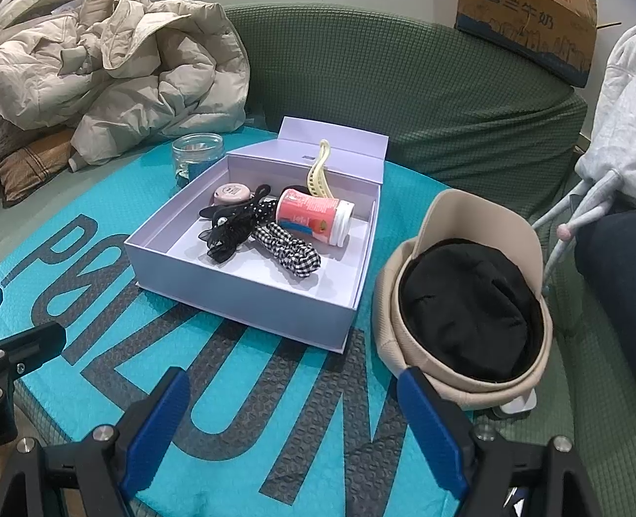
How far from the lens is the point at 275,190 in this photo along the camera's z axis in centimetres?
42.1

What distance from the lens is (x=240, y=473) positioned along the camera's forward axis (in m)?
0.170

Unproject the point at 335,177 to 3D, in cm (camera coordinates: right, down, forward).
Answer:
(2.4, -10.5, 38.5)

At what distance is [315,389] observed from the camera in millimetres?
232

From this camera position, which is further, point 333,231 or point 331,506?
point 333,231

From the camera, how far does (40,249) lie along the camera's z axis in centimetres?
29.2

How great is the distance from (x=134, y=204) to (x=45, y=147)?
1.396 feet

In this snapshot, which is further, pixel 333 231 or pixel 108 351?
pixel 333 231

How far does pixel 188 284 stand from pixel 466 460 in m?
0.243

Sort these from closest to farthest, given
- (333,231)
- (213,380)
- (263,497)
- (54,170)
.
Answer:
(263,497) → (213,380) → (333,231) → (54,170)

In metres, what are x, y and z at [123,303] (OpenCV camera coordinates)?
(-0.193, 0.042, 0.254)

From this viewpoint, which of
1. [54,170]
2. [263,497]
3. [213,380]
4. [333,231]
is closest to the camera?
[263,497]

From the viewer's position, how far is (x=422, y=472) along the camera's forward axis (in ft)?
0.598

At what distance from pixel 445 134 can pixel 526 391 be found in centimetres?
44.8

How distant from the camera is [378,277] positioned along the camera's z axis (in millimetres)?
298

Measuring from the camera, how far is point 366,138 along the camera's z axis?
0.545 m

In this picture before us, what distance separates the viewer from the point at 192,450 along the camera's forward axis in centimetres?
17.2

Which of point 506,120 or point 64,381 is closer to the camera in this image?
point 64,381

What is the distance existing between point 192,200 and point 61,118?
562mm

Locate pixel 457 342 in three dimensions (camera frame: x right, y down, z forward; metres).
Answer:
(0.123, 0.071, 0.238)

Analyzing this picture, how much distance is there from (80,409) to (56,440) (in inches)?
1.45

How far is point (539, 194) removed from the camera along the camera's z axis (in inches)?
17.59

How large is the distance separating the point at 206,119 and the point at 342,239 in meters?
0.486
